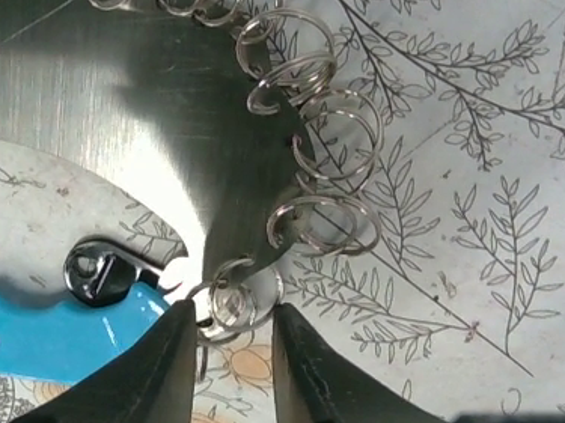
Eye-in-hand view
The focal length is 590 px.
Would taping a card over the left half of the image leave the blue handle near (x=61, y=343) mostly uncovered?
no
To centre the blue handle in the photo, should the blue handle be slid right or left, as seen from the camera?
right
